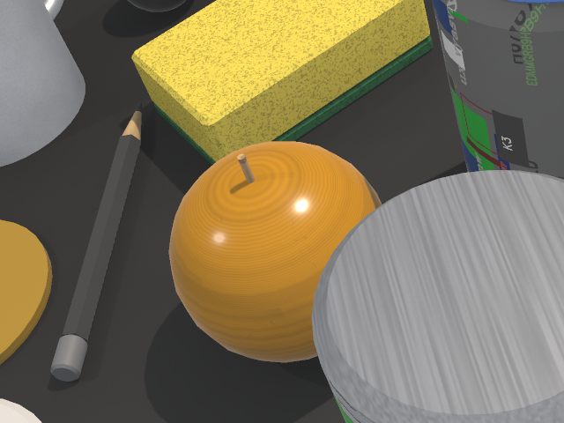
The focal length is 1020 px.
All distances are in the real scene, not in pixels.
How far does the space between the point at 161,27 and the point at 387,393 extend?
0.356 metres

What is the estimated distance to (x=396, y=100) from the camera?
0.421 m

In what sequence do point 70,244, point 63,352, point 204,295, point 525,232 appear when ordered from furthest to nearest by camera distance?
point 70,244, point 63,352, point 204,295, point 525,232

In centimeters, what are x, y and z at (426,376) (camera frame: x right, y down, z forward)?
(2.6, 2.9, 18.1)

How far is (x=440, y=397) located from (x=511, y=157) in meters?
0.144

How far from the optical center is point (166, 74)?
41.9cm

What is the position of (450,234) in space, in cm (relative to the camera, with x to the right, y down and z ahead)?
(3.3, 0.5, 20.2)

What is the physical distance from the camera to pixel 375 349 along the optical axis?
0.188 metres

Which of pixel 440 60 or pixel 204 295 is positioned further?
pixel 440 60

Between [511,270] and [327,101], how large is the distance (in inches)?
9.24

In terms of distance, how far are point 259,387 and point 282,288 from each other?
0.056 meters

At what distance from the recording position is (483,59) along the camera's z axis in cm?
28.4

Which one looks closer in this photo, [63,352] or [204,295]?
[204,295]

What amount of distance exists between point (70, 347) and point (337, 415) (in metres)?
0.102

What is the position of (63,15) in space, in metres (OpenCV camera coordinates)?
(-0.115, -0.104, 0.540)

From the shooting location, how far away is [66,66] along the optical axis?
469mm

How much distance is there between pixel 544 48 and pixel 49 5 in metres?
0.298

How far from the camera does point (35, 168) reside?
45.6 centimetres

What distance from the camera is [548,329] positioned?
7.12 inches

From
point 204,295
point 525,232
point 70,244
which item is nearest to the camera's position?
point 525,232

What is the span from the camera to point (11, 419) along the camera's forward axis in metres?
0.218

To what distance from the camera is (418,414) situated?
0.177 metres
